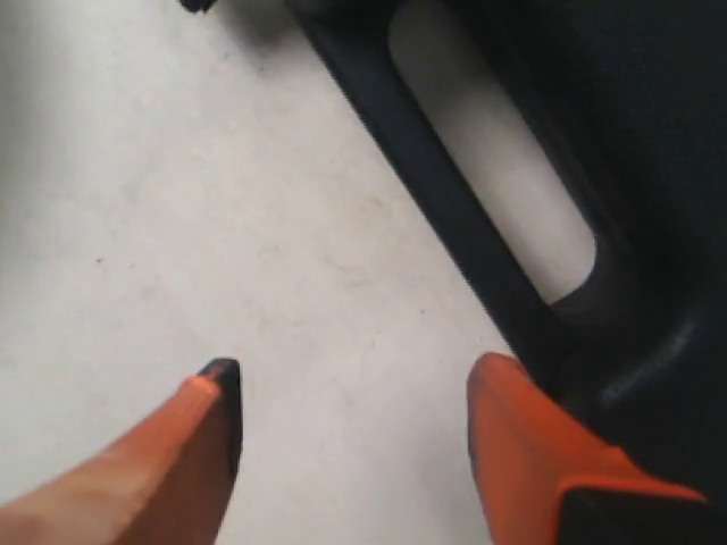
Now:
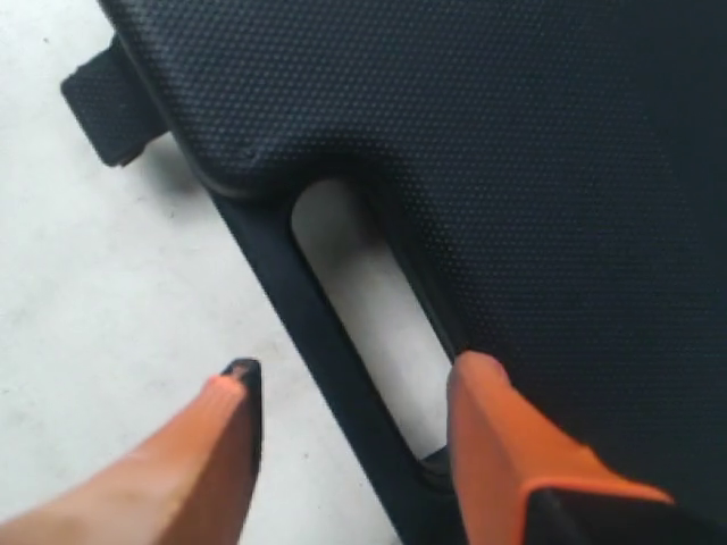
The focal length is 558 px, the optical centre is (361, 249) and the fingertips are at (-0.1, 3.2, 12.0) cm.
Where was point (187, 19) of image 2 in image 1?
out of view
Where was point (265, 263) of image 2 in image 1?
[365, 96]
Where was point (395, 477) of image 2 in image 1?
[523, 315]
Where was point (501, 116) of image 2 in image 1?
out of view
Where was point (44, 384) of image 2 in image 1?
[165, 257]
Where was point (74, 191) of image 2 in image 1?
[161, 52]
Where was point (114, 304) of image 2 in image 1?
[217, 172]
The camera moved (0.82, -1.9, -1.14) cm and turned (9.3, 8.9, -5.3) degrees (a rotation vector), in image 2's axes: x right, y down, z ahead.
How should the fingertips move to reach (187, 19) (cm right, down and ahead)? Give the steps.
In image 1: out of view, so can't triangulate
Estimated depth ≈ 12.1 cm
Right of the camera = (x - centre x) · depth / focal length = (187 - 361) · 12.1 / 558 = -3.8 cm
Down from the camera = (y - centre y) · depth / focal length = (19 - 249) · 12.1 / 558 = -5.0 cm
Offset = (right, down, depth) - fingertips = (-3.8, -5.0, 12.1) - (-0.1, 3.2, 12.0) = (-3.7, -8.2, 0.1) cm
Between the fingers? no
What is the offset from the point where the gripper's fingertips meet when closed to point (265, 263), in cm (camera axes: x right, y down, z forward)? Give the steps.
In image 1: (365, 96)
Lens distortion: small
With the camera's turn undone = (365, 96) rotated by (-9.3, -8.9, 5.3) degrees = (289, 186)
Parallax in y = 186 - 263 = -77 px
Pixels from centre = 186 - 249 = -63 px
Depth = (focal length · move down - pixels from centre · move ahead) / parallax = (558 · (-1.9) - (-63) · (-1.14)) / (-77) = (-1060.2 - 71.82) / (-77) = -1132.02 / (-77) = 14.7 cm
Right of the camera = (x - centre x) · depth / focal length = (265 - 361) · 14.7 / 558 = -2.5 cm
Down from the camera = (y - centre y) · depth / focal length = (263 - 249) · 14.7 / 558 = 0.4 cm
Offset = (right, down, depth) - fingertips = (-2.5, 0.4, 14.7) - (-0.1, 3.2, 12.0) = (-2.4, -2.8, 2.7) cm
Between the fingers? no
